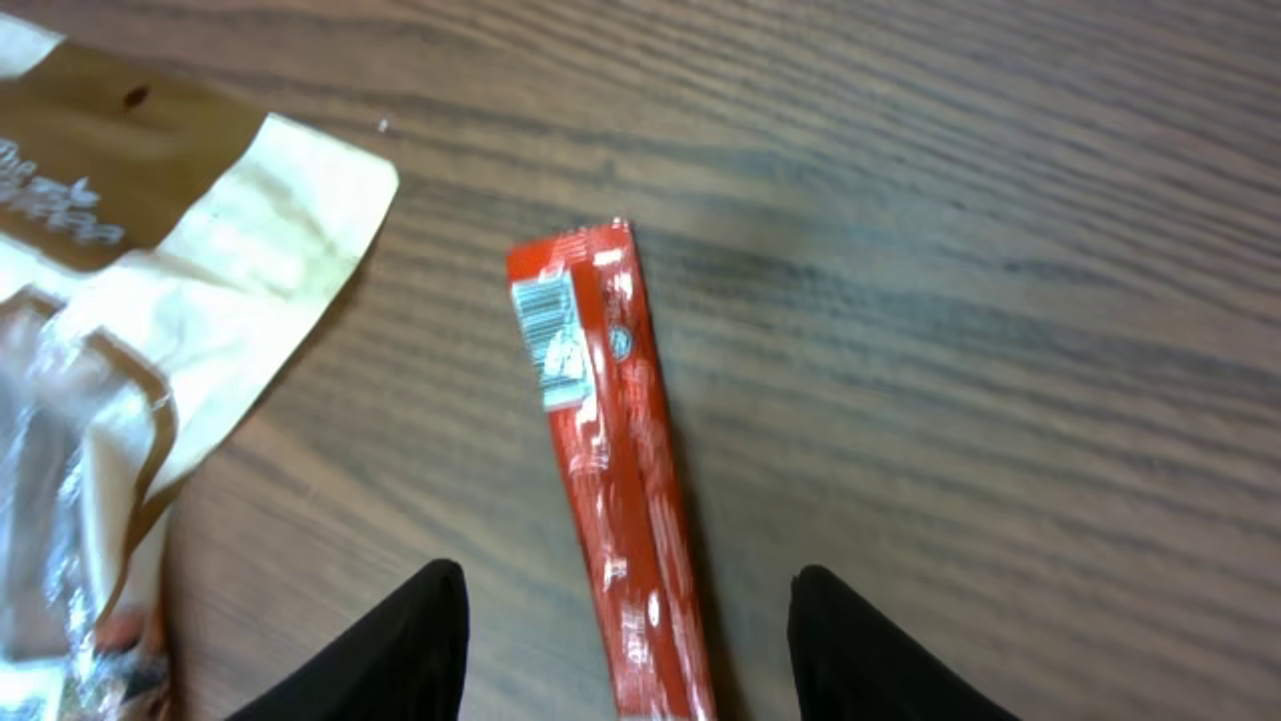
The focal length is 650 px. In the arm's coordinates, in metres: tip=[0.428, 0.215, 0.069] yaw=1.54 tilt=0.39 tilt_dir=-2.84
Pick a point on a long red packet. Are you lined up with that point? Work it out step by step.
Long red packet: at (575, 279)
Going straight down, the gripper lands at: (671, 480)
Offset right in the image ≈ -0.026 m
Offset up in the image ≈ 0.050 m
Image right, in the arm's axes = (cos(yaw), sin(yaw)) = (cos(1.54), sin(1.54)) = (0.031, 1.000)
Image up, in the arm's axes = (-sin(yaw), cos(yaw)) = (-1.000, 0.031)
Move = offset right · image right + offset up · image up = -0.026 · (0.031, 1.000) + 0.050 · (-1.000, 0.031) = (-0.051, -0.024) m
Goal = tip + move = (0.428, 0.215) + (-0.051, -0.024) = (0.377, 0.191) m
Length of the move = √((-0.051)² + (-0.024)²) = 0.056 m
Lined up (within 0.02 m)? 0.056 ≥ 0.02, so no
